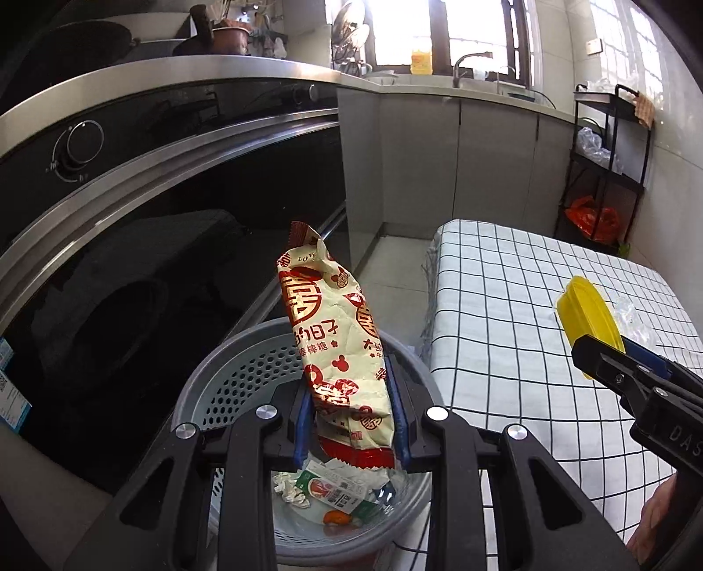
the point at (398,387) distance to camera - 9 centimeters
3D distance between the point at (292,146) and the point at (499,157) - 95 centimeters
the point at (429,71) depth (from camera) - 120 centimeters
the point at (292,146) camera depth - 47 centimeters
